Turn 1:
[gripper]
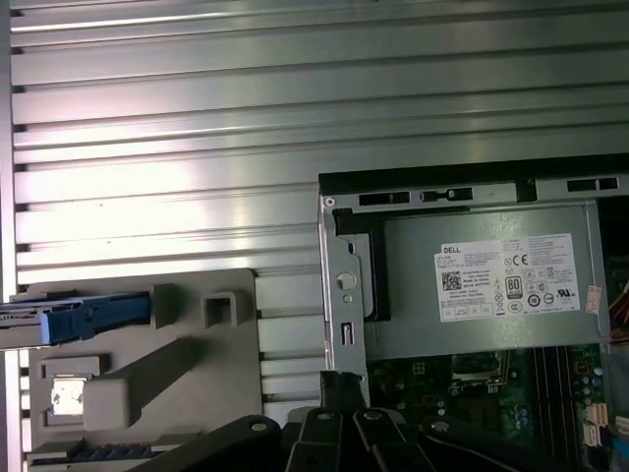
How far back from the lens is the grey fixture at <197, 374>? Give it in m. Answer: 0.362
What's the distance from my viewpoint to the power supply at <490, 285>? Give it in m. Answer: 0.212
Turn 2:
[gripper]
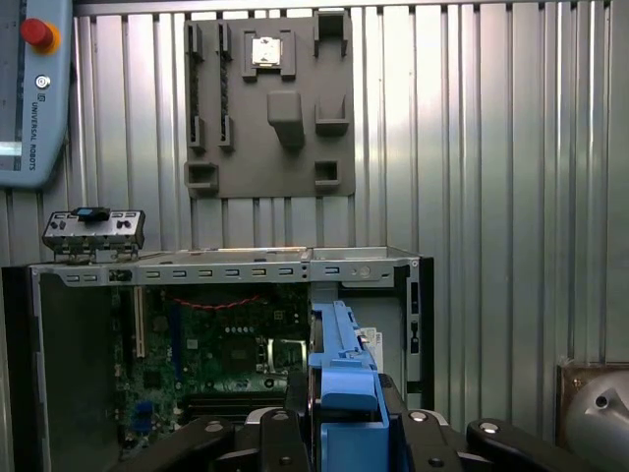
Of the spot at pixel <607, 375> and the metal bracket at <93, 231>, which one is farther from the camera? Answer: spot at pixel <607, 375>
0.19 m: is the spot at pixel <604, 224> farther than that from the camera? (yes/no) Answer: Yes.
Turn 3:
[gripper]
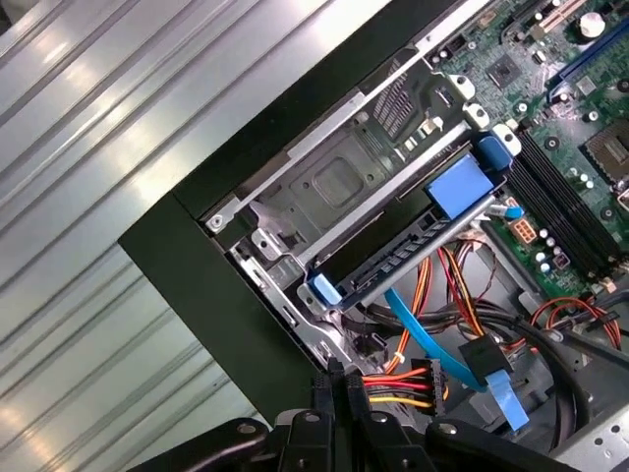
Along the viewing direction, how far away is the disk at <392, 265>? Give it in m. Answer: 0.200
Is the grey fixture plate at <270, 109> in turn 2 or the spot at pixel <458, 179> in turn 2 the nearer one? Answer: grey fixture plate at <270, 109> in turn 2
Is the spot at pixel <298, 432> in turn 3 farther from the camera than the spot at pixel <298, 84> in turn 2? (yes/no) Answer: No.
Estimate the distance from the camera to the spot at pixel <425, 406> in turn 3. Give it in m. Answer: 0.176
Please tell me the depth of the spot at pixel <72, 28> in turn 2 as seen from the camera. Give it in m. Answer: 0.474
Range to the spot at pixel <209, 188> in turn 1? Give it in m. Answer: 0.378
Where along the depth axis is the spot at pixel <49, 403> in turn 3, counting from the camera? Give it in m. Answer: 0.366
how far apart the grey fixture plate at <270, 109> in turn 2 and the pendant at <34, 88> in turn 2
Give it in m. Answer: 0.315
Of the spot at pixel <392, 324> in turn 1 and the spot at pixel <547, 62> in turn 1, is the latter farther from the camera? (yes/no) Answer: Yes.
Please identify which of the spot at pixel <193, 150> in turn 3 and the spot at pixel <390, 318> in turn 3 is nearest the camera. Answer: spot at pixel <390, 318> in turn 3
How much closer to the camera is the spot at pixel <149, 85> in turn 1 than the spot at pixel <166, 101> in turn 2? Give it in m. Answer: 0.096
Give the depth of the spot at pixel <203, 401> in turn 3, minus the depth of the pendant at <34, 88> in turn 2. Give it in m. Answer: -0.088
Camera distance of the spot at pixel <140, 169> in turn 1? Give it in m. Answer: 0.380
